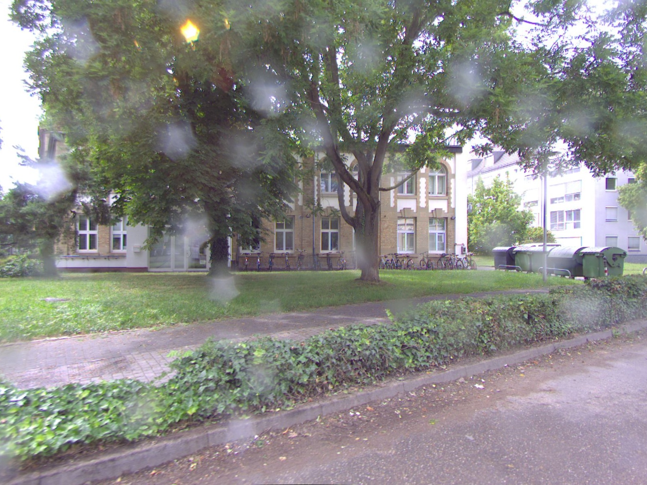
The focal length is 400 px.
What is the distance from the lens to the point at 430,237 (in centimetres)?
2700

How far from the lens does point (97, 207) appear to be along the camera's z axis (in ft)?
63.5

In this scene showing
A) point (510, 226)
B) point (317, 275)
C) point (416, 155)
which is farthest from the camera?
point (510, 226)

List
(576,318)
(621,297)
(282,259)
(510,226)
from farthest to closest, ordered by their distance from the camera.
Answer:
1. (510,226)
2. (282,259)
3. (621,297)
4. (576,318)

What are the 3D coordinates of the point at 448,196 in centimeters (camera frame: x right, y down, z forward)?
(811, -291, 2648)

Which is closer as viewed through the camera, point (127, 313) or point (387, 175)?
point (127, 313)

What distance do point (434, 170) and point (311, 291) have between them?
61.7 ft

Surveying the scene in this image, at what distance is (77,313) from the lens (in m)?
7.10

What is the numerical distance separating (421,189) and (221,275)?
15.6 m

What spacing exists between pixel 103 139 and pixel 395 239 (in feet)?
63.3

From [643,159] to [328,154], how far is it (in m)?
7.40

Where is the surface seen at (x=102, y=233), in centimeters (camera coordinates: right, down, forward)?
(-1316, -49, 2312)

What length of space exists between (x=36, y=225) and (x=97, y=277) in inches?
179

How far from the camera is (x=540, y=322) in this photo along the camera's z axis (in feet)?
19.4

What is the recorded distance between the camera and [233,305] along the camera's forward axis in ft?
26.2

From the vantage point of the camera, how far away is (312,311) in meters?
7.59

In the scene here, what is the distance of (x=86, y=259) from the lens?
2123cm

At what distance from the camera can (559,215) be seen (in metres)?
48.7

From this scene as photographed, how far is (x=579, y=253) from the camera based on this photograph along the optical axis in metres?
17.1

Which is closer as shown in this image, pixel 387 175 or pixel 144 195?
pixel 144 195

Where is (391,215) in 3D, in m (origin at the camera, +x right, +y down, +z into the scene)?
(4.34, -1.68, 25.87)

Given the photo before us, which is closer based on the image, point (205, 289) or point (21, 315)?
point (21, 315)

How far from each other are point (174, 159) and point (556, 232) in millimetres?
49435
